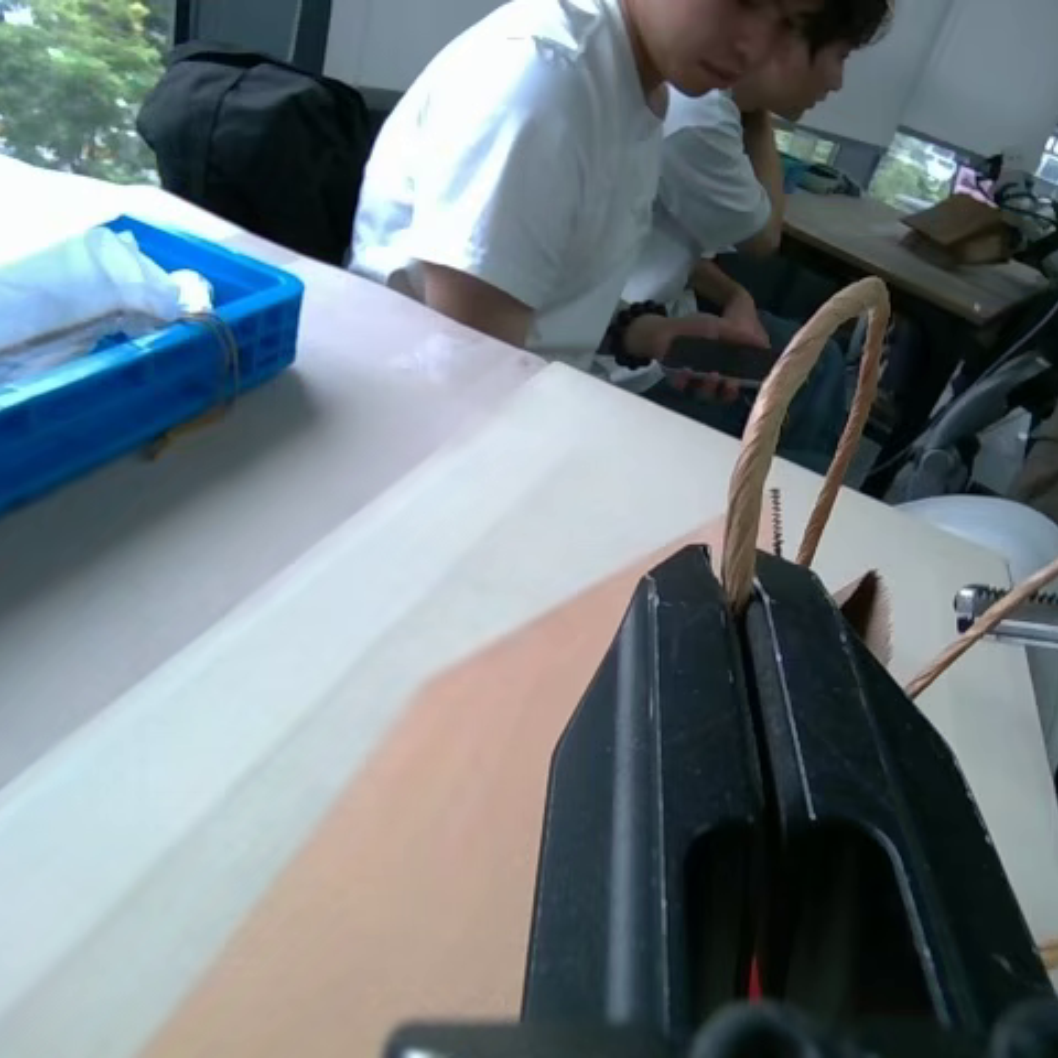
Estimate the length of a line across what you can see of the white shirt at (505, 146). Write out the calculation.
Real size ≈ 26.2 cm
Edges: (402, 104), (650, 207)
Size in pixels = √((650 − 402)² + (207 − 104)²) = 269 px
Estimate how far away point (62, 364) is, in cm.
36.7
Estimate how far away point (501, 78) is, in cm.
76.3
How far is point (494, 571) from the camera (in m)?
0.441
